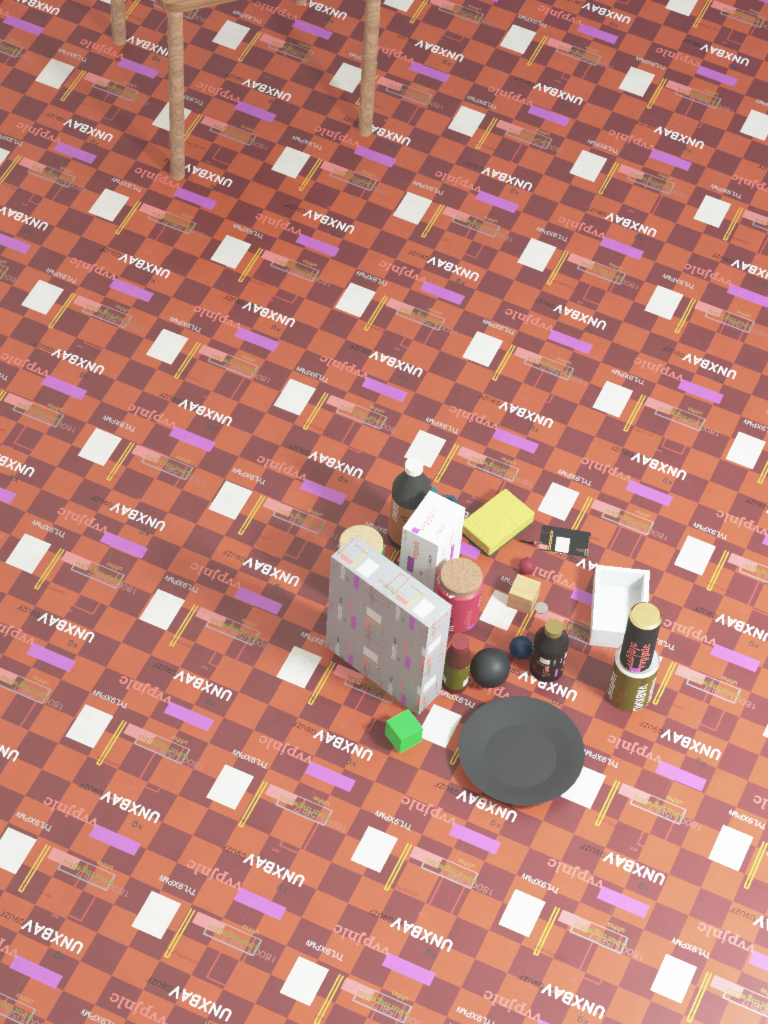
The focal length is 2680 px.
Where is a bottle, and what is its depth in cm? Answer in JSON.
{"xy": [406, 498], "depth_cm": 450.2}
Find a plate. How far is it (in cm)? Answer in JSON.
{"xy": [521, 750], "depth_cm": 439.2}
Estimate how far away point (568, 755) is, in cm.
438.2
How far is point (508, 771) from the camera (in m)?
4.367
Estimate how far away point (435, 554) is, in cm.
444.3
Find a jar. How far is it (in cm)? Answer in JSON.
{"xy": [461, 592], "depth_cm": 442.9}
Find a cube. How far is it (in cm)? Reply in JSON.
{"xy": [523, 594], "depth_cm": 452.8}
